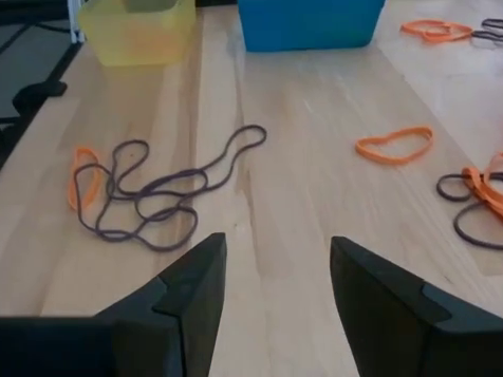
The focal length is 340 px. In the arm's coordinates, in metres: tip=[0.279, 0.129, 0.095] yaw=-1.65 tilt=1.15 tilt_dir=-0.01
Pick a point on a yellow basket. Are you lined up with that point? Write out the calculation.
Yellow basket: at (137, 27)
Spot straight below the gripper: (294, 360)
Gap right in the image ≈ -0.153 m
Gap up in the image ≈ 0.362 m
Image right, in the arm's axes = (cos(yaw), sin(yaw)) = (cos(-1.65), sin(-1.65)) = (-0.079, -0.997)
Image up, in the arm's axes = (-sin(yaw), cos(yaw)) = (0.997, -0.079)
Move = gap right × image right + gap up × image up = -0.153 × (-0.079, -0.997) + 0.362 × (0.997, -0.079) = (0.373, 0.124) m
Goal = tip + move = (0.279, 0.129) + (0.373, 0.124) = (0.652, 0.253) m
Distance to move = √(0.373² + 0.124²) = 0.393 m
Lined up (within 0.02 m)? 0.393 ≥ 0.02, so no
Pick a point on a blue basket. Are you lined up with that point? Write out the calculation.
Blue basket: at (287, 22)
Spot straight below the gripper: (294, 360)
Gap right in the image ≈ 0.027 m, after correcting for the viewing angle (in raw pixels, the point is left of the landing spot)
Gap up in the image ≈ 0.380 m
Image right, in the arm's axes = (cos(yaw), sin(yaw)) = (cos(-1.65), sin(-1.65)) = (-0.079, -0.997)
Image up, in the arm's axes = (-sin(yaw), cos(yaw)) = (0.997, -0.079)
Move = gap right × image right + gap up × image up = 0.027 × (-0.079, -0.997) + 0.380 × (0.997, -0.079) = (0.377, -0.057) m
Goal = tip + move = (0.279, 0.129) + (0.377, -0.057) = (0.656, 0.072) m
Distance to move = √(0.377² + (-0.057)²) = 0.381 m
Lined up (within 0.02 m)? 0.381 ≥ 0.02, so no
